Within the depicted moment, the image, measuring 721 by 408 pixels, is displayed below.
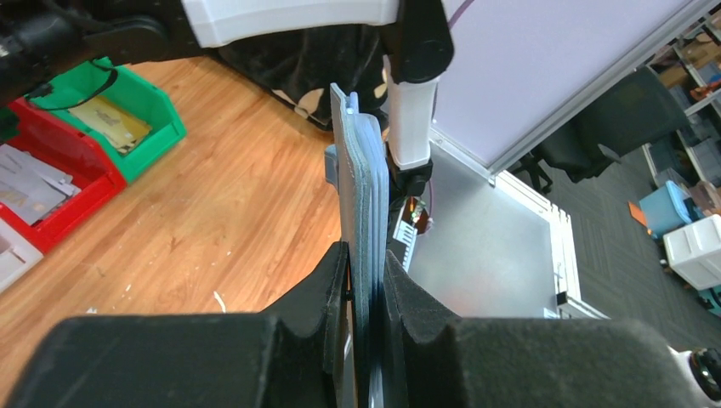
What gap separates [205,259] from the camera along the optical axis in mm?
494

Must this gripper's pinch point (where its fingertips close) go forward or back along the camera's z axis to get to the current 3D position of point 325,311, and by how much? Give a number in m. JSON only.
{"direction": "back", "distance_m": 0.070}

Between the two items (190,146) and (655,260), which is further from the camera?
(655,260)

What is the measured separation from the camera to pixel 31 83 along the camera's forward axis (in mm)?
289

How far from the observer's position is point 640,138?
208.0 centimetres

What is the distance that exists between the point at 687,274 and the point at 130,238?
161.93 inches

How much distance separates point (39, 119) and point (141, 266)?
0.655ft

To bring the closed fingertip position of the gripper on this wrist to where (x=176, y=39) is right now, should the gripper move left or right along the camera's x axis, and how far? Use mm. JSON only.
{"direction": "left", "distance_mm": 154}

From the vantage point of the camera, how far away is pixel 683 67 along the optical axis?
463.0cm

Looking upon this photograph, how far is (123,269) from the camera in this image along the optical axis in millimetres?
441

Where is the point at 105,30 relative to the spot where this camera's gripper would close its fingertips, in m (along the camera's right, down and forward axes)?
(-0.193, -0.150, 0.120)

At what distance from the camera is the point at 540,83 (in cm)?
78.3

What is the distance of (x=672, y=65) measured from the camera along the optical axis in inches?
189.35

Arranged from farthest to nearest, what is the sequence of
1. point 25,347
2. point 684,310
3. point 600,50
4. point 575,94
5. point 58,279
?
1. point 684,310
2. point 575,94
3. point 600,50
4. point 58,279
5. point 25,347

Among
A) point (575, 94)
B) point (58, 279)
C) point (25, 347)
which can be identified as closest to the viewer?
point (25, 347)

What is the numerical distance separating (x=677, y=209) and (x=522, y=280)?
3.62 meters

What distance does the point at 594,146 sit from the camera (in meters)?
2.23

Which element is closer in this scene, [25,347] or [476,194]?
[25,347]

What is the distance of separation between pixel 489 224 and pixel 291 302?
81.7cm

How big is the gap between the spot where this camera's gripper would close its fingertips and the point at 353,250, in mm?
37

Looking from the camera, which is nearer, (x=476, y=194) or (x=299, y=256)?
(x=299, y=256)

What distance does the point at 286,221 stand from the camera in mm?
587

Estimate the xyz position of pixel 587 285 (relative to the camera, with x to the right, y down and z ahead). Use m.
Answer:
(1.502, 0.526, 2.474)

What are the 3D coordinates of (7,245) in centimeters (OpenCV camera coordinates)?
(-35.7, 3.7, 36.0)

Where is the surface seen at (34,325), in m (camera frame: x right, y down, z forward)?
(-0.344, 0.122, 0.375)

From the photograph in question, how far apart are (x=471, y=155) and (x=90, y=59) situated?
817mm

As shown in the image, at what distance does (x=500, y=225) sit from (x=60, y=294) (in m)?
0.80
